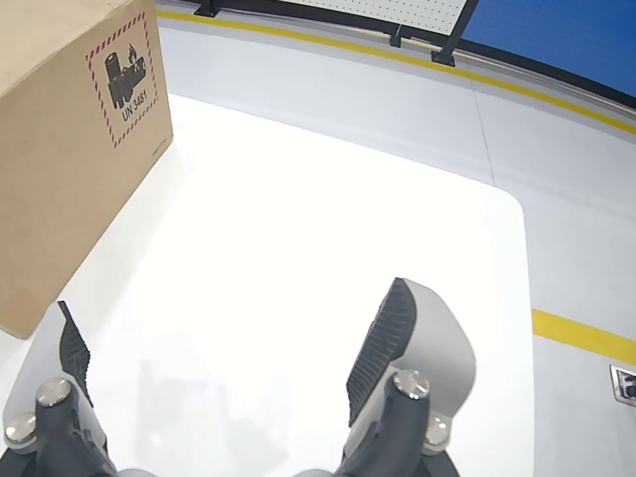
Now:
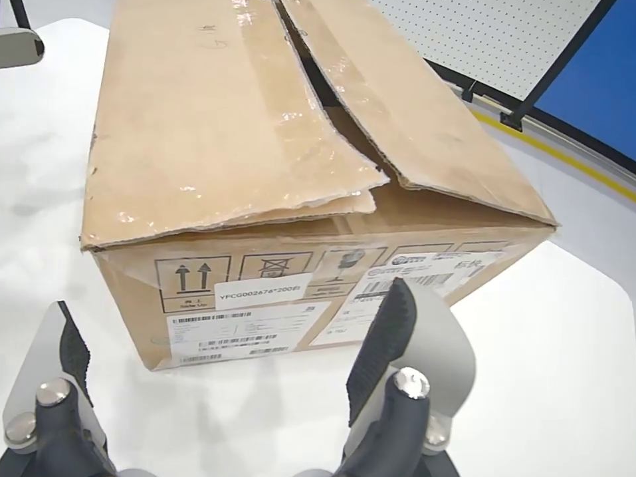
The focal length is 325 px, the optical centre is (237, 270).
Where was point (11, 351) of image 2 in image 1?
out of view
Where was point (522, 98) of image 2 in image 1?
[447, 32]
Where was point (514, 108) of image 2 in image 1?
[442, 44]
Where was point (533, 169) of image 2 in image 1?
[470, 101]
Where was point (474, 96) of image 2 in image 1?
[402, 40]
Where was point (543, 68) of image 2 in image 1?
out of view
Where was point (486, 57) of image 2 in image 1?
out of view
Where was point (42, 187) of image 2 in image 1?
out of view
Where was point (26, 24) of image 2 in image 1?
out of view
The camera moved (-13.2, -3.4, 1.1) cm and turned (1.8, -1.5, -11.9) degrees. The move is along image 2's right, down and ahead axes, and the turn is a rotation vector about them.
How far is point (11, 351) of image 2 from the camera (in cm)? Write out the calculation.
In image 1: out of view, so can't triangulate
Estimated depth: about 25.6 cm
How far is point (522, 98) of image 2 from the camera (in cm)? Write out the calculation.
In image 1: (447, 32)
Lens distortion: too large to triangulate
Estimated depth: about 171.8 cm
